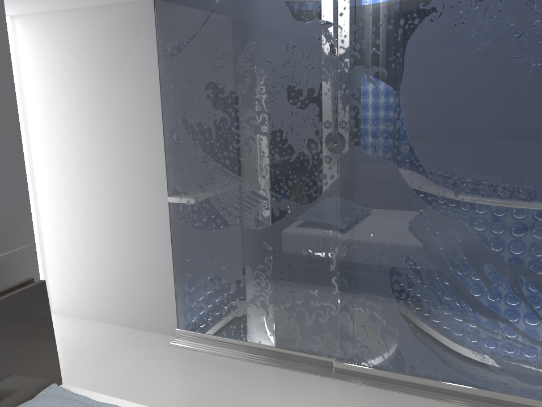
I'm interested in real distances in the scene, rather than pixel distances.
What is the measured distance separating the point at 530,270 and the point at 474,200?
1.26 ft

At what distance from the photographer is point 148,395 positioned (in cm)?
256

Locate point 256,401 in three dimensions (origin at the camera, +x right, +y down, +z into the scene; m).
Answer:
(-0.07, 0.97, 2.48)

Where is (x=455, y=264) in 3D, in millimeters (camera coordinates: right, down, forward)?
(855, 283, 2339)

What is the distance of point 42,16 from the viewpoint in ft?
9.98

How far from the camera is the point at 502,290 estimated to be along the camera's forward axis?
89.8 inches

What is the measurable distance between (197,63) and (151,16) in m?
0.39

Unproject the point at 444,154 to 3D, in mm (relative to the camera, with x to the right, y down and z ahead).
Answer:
(775, -221, 2255)

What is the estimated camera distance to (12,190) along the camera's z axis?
1978 mm

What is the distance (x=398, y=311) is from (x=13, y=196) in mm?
1817

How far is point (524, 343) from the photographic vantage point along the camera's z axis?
90.2 inches

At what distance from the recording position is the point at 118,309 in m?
3.31

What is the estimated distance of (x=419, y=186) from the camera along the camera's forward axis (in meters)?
2.33

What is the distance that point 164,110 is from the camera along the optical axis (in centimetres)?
282

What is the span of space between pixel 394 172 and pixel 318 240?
54 cm

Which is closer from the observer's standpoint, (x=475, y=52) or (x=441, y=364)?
(x=475, y=52)

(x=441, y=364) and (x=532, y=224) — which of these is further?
(x=441, y=364)

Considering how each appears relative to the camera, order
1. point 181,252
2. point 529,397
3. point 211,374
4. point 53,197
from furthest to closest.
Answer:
1. point 53,197
2. point 181,252
3. point 211,374
4. point 529,397

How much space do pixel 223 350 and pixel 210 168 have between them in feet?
3.54

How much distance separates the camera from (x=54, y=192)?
331 centimetres

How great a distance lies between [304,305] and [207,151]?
3.25 ft

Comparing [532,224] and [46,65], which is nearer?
[532,224]

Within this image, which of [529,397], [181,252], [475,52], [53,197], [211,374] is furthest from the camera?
[53,197]
